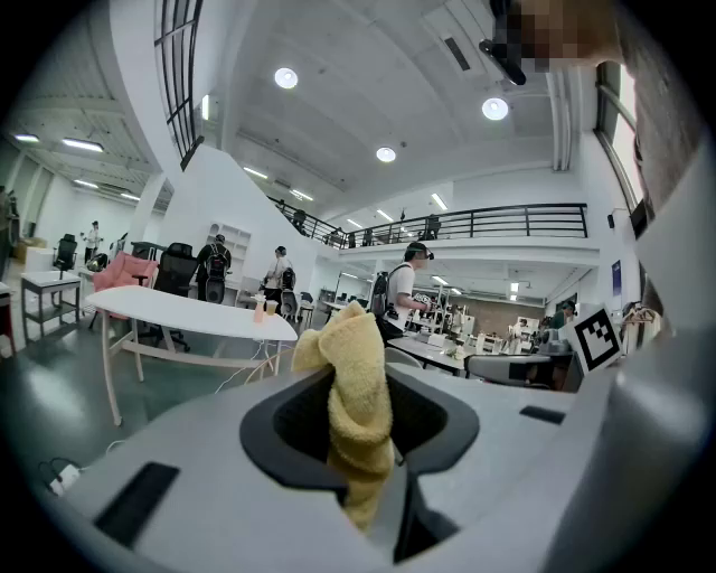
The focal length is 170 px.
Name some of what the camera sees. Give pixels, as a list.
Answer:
- yellow cloth (356, 402)

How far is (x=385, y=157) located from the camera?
4.026 metres

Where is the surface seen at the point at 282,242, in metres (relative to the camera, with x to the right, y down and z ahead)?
(-1.931, -1.052, 4.127)

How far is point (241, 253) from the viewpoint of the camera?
3.387 meters

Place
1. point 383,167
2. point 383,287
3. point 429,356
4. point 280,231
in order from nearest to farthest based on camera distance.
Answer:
point 429,356 → point 383,287 → point 280,231 → point 383,167

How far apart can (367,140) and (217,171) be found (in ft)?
14.821

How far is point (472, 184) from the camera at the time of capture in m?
3.938

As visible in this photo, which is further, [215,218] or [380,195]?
[380,195]

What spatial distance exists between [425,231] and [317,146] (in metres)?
4.996

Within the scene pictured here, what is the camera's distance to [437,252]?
13.246 ft

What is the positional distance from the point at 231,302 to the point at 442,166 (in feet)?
23.265

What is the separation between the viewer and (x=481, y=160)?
348.3 cm

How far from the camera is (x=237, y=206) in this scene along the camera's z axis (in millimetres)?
3190

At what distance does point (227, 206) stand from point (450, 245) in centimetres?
525.7

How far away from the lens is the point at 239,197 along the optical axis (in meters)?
3.193

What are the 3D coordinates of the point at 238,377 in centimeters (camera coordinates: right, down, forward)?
(-112.0, 90.9, 128.6)

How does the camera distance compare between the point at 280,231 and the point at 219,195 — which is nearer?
the point at 219,195

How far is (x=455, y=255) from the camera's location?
12.028ft
